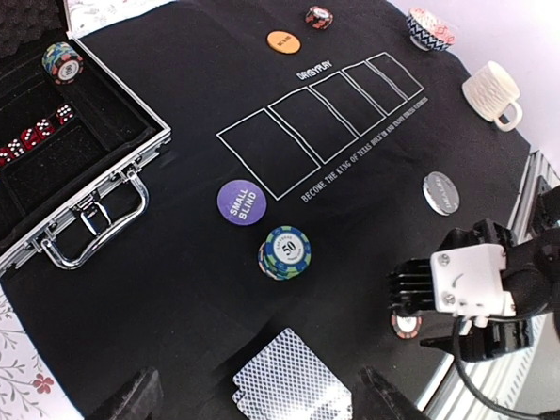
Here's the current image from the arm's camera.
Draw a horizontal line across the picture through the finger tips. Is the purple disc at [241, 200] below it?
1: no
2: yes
1

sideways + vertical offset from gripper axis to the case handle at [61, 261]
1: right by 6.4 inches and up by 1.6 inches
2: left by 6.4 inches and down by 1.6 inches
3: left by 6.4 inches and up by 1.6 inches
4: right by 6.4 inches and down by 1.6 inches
2

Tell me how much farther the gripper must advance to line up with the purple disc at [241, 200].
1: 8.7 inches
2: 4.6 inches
1

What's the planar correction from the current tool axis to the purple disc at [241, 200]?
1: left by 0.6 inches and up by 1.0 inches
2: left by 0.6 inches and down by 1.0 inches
2

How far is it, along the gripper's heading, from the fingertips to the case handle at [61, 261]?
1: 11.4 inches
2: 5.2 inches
2

